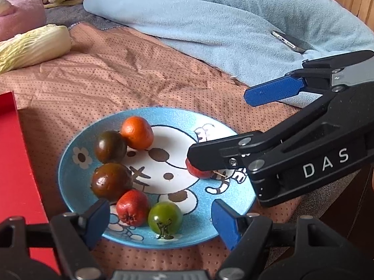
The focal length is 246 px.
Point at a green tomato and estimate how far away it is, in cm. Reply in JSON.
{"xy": [165, 217], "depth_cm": 19.1}
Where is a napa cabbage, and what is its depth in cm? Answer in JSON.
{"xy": [28, 48], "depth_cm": 42.4}
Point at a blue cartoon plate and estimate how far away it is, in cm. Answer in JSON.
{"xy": [78, 185], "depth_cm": 23.2}
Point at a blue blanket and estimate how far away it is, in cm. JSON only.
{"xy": [223, 14], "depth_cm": 44.2}
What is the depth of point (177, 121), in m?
0.320
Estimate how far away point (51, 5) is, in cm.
97.3
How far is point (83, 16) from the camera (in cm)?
79.7
